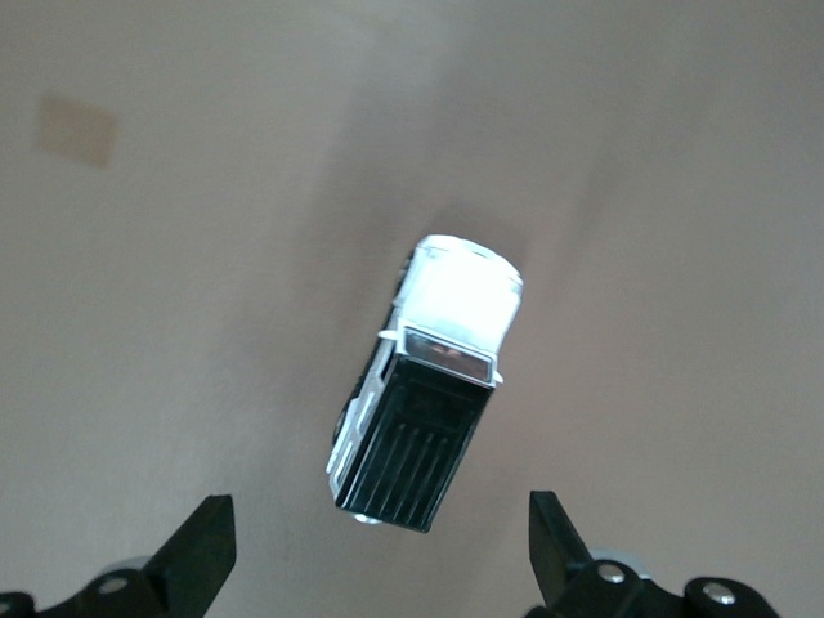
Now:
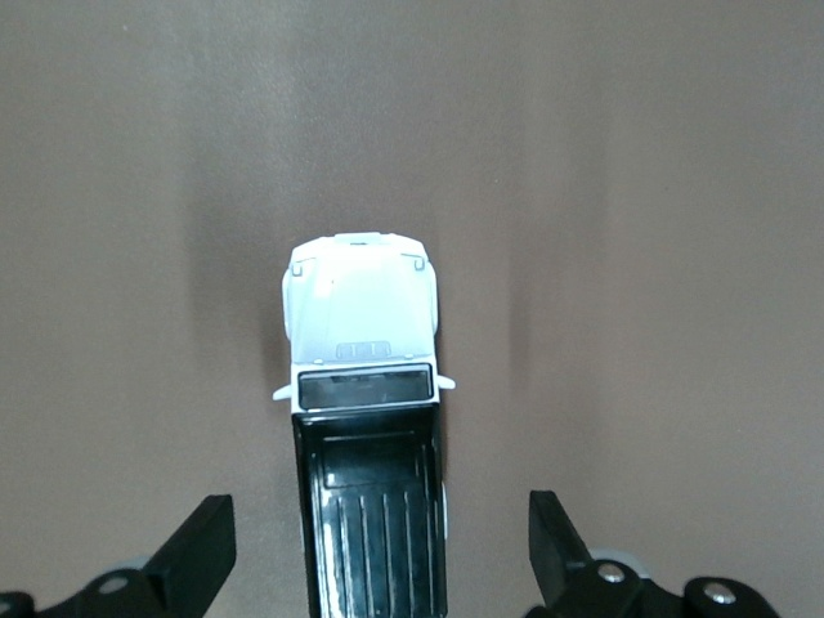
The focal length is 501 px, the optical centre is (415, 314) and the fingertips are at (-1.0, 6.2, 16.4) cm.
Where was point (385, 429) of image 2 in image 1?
[452, 389]
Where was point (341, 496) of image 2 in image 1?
[403, 422]
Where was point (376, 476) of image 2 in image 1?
[432, 419]
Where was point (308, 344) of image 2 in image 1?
[419, 310]
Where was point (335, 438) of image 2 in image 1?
[418, 381]
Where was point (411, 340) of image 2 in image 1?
[486, 337]
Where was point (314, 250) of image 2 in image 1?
[447, 244]
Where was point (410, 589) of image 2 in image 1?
[414, 503]
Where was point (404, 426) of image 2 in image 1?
[465, 393]
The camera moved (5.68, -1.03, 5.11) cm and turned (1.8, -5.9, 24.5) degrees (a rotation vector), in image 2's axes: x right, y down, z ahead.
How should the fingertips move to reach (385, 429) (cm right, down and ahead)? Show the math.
Match in image 1: (452, 389)
Lens distortion: small
Corrected for the turn = (452, 389) rotated by (-1.8, 5.9, -24.5) degrees = (535, 372)
Disparity in x = 535 - 385 = 150 px
Pixels from centre = 535 - 415 = 120 px
Depth = (focal length × move right - pixels from centre × move ahead) / disparity = (501 × 5.68 - 120 × 5.11) / 150 = (2845.68 - 613.2) / 150 = 2232.48 / 150 = 14.9 cm
Right of the camera = (x - centre x) × depth / focal length = (385 - 415) × 14.9 / 501 = -0.9 cm
Down from the camera = (y - centre y) × depth / focal length = (429 - 314) × 14.9 / 501 = 3.4 cm
From the fingertips = (right, down, depth) - fingertips = (-0.9, 3.4, 14.9) - (-1.0, 6.2, 16.4) = (0.1, -2.8, -1.5) cm
Between the fingers? no
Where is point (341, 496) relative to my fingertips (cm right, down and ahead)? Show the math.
Match in image 1: (403, 422)
Lens distortion: small
Corrected for the turn = (403, 422) rotated by (-1.8, 5.9, -24.5) degrees = (503, 423)
Disparity in x = 503 - 341 = 162 px
Pixels from centre = 503 - 415 = 88 px
Depth = (focal length × move right - pixels from centre × move ahead) / disparity = (501 × 5.68 - 88 × 5.11) / 162 = (2845.68 - 449.68) / 162 = 2396 / 162 = 14.8 cm
Right of the camera = (x - centre x) × depth / focal length = (341 - 415) × 14.8 / 501 = -2.2 cm
Down from the camera = (y - centre y) × depth / focal length = (496 - 314) × 14.8 / 501 = 5.4 cm
From the fingertips = (right, down, depth) - fingertips = (-2.2, 5.4, 14.8) - (-1.0, 6.2, 16.4) = (-1.2, -0.8, -1.6) cm
Between the fingers? yes
